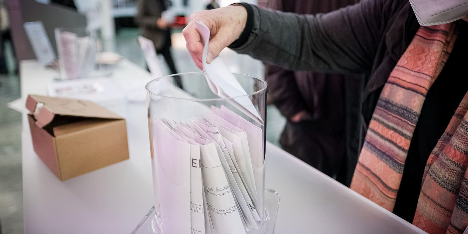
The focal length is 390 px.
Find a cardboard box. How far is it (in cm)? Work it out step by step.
Location: (75, 135)
Edges: (28, 117), (128, 154)
Size in pixels = √((128 - 28)² + (154 - 117)²) = 107 px
Actual size ≈ 21.0 cm
Distance from the camera = focal length × actual size / size in pixels = 390 × 21.0 / 107 = 76.5 cm
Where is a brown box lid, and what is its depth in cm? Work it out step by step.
Location: (64, 109)
Edges: (26, 107), (121, 117)
Size in pixels = √((121 - 26)² + (117 - 107)²) = 96 px
Actual size ≈ 19.0 cm
Distance from the camera = focal length × actual size / size in pixels = 390 × 19.0 / 96 = 77.2 cm
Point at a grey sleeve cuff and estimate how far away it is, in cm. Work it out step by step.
Location: (248, 29)
Edges: (239, 52), (256, 6)
Size in pixels = √((256 - 239)² + (52 - 6)²) = 49 px
Actual size ≈ 10.0 cm
Distance from the camera = focal length × actual size / size in pixels = 390 × 10.0 / 49 = 79.6 cm
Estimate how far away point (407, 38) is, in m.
0.78
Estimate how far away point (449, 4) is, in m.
0.63
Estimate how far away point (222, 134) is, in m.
0.51
